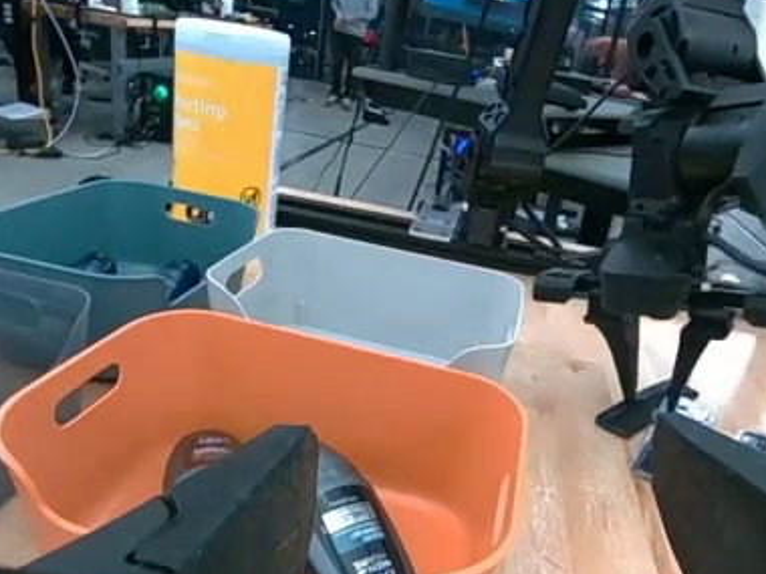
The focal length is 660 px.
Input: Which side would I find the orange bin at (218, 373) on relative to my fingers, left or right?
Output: Left
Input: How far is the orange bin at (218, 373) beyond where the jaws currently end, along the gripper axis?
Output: About 0.227 m
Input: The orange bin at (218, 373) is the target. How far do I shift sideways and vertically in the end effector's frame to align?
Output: 0.122 m left, then 0.092 m down
